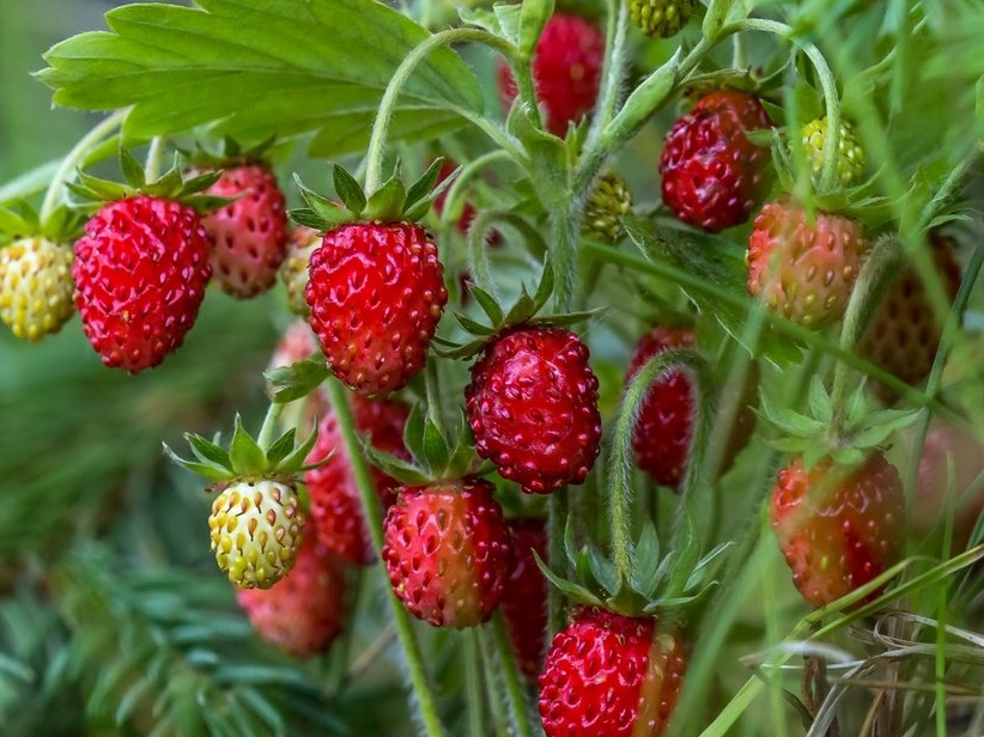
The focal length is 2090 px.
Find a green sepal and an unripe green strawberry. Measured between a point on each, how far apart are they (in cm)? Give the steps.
Green sepal: at (250, 452), depth ≈ 18.3 cm
Unripe green strawberry: at (805, 262), depth ≈ 17.5 cm
Difference in the image plane ≈ 5.0 cm
Depth difference = 18.3 - 17.5 = 0.8 cm
Distance = sqrt(difference in the image plane^2 + depth difference^2) = sqrt(5.0^2 + 0.8^2) = 5.1 cm
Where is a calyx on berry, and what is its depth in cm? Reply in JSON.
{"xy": [647, 576], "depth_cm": 17.9}
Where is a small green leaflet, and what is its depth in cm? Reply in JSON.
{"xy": [263, 66], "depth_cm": 18.7}
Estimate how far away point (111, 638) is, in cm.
25.1
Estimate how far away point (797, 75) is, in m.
0.18
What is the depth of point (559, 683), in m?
0.18
